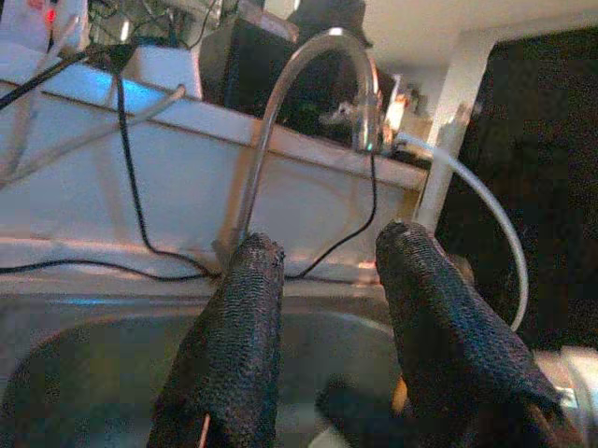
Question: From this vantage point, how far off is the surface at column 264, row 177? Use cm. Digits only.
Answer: 54.5

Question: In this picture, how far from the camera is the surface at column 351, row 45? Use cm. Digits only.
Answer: 36.8

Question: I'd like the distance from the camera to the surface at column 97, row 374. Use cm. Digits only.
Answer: 38.8

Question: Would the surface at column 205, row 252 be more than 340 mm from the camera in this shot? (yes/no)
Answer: Yes

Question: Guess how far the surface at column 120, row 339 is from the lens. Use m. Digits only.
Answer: 0.396

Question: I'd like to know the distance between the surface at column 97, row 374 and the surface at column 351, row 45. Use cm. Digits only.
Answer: 42.1

